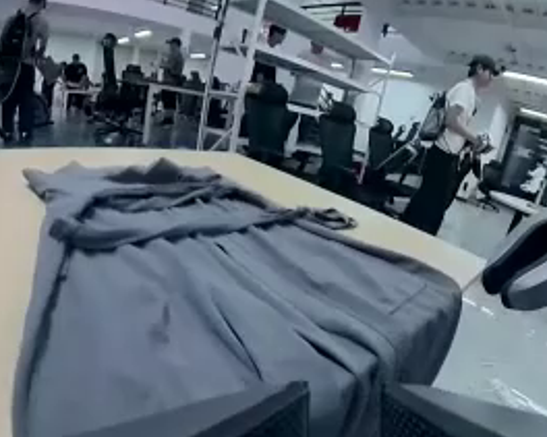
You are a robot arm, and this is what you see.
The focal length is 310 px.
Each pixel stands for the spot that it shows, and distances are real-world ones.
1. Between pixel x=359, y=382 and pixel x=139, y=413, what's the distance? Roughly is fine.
Estimated: 173 mm.
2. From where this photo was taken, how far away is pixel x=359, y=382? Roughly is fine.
242 mm from the camera.
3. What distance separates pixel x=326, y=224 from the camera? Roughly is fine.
Its depth is about 598 mm.
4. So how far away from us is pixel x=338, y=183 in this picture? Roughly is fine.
2427 mm from the camera.
